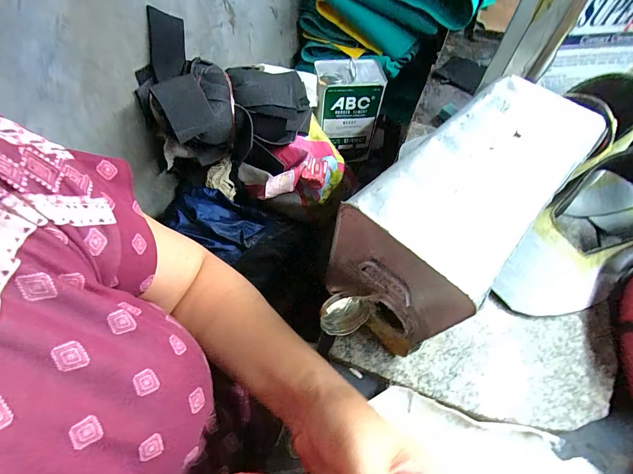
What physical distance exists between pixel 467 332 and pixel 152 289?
11.97 inches

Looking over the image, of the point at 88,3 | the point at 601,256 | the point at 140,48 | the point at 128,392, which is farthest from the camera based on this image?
the point at 140,48

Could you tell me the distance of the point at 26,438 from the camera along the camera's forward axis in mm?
132

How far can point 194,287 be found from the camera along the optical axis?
0.30 meters

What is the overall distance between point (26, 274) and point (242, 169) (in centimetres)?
50.0

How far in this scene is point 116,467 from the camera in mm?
165

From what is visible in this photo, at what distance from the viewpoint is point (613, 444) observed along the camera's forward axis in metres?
0.29

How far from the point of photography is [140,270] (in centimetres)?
23.0

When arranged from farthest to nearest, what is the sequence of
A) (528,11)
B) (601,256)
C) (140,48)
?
1. (140,48)
2. (528,11)
3. (601,256)

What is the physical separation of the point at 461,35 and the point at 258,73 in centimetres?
51.3

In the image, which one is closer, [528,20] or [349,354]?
[349,354]

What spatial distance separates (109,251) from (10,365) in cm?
8.4

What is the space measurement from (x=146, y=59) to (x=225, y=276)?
47.7cm

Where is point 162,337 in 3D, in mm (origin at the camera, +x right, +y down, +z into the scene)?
(-101, 65, 200)

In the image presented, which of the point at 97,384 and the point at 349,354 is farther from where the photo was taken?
the point at 349,354

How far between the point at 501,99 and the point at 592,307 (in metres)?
0.26

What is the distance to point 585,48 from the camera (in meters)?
0.39

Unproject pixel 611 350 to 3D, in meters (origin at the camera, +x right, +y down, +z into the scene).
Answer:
(0.306, 0.118, 0.318)

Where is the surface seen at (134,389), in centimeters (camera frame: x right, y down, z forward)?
(-10.3, 8.6, 17.3)

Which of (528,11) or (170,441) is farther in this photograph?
(528,11)

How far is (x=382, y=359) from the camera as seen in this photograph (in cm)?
29.9

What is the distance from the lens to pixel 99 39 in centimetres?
49.0

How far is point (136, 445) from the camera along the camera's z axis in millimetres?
173
